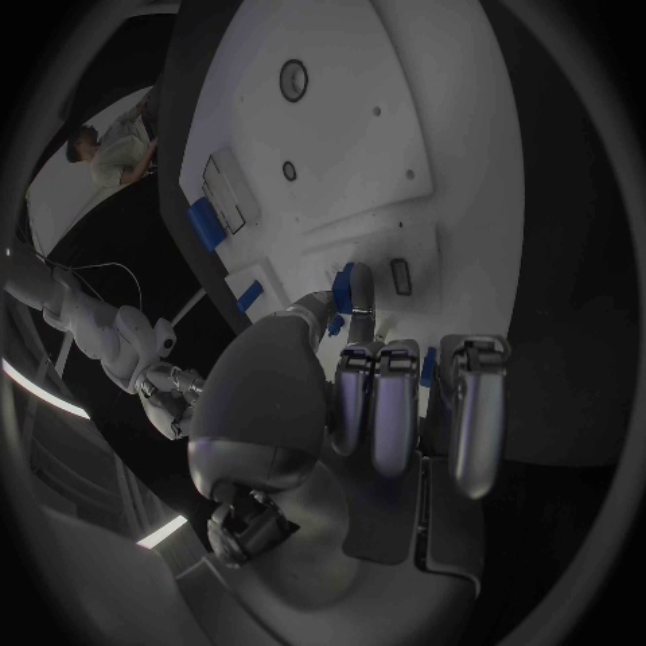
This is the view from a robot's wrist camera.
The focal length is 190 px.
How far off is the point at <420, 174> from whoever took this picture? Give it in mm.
roughly 73 millimeters
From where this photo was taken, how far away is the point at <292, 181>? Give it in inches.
roughly 4.7 inches
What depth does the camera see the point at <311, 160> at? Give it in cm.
roughly 10.2 centimeters
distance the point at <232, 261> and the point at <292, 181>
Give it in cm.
roughly 20.5 centimeters
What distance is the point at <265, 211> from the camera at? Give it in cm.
roughly 16.7 centimeters
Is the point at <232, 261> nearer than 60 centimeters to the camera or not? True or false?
true
